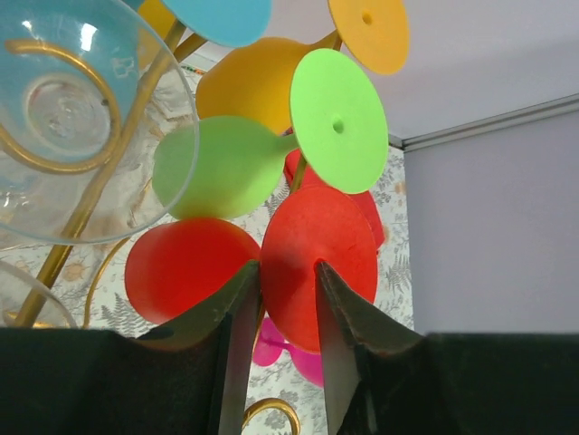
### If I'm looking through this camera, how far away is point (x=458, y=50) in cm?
The depth is 53.7 cm.

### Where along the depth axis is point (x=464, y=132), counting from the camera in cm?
Around 87.6 cm.

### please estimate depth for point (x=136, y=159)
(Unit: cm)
Around 10.0 cm.

